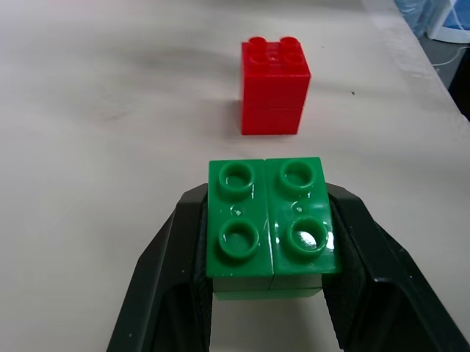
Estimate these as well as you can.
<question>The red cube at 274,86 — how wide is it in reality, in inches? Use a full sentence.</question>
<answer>Measured across, the red cube at 274,86 comes to 1.2 in.</answer>
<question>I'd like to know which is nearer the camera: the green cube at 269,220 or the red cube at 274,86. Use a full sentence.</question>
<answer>Of the two, the green cube at 269,220 and the red cube at 274,86, the one nearest the camera is the green cube.</answer>
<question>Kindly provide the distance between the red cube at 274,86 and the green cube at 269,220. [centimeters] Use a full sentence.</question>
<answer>Going straight from the red cube at 274,86 to the green cube at 269,220 covers 7.9 cm.</answer>
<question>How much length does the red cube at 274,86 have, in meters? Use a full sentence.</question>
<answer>Tip to tip, the red cube at 274,86 measures about 0.046 m.</answer>
